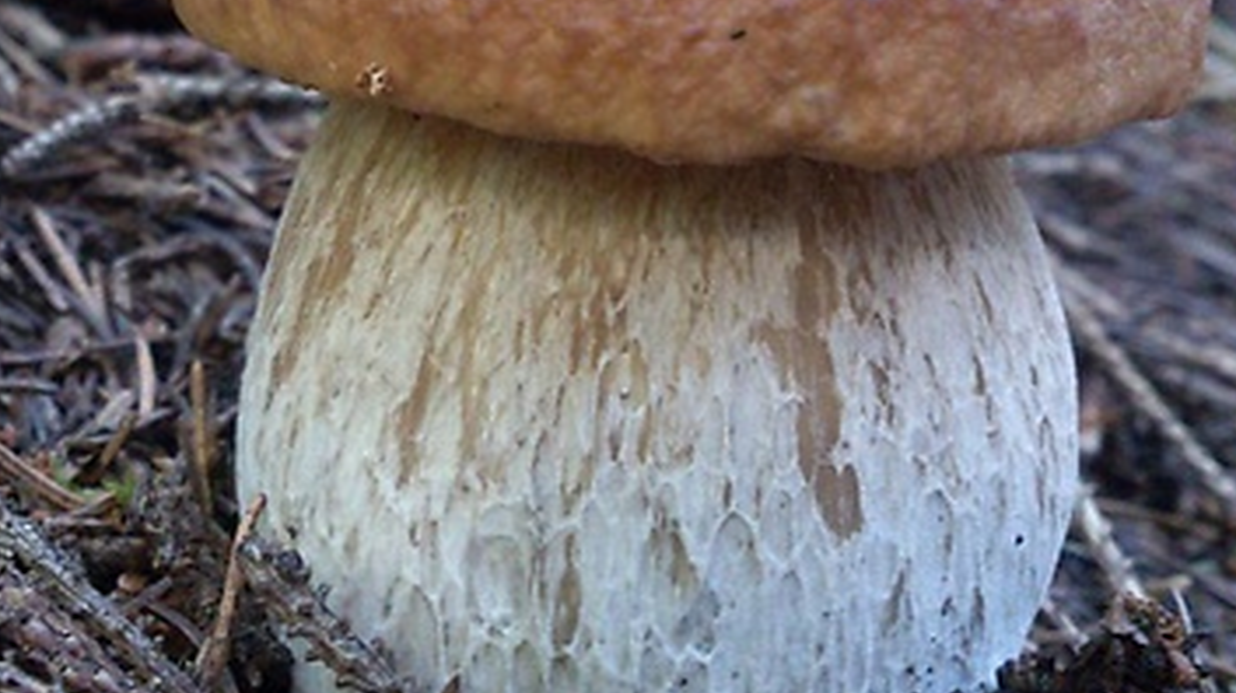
The camera depth at the mushroom at (x=677, y=194) is 0.177 meters.
The estimated depth of the mushroom stem at (x=667, y=446) from the camera is 0.173 meters.
A straight line from the mushroom stem at (x=667, y=446) to the mushroom at (x=677, y=194) would be 0.023 meters long.
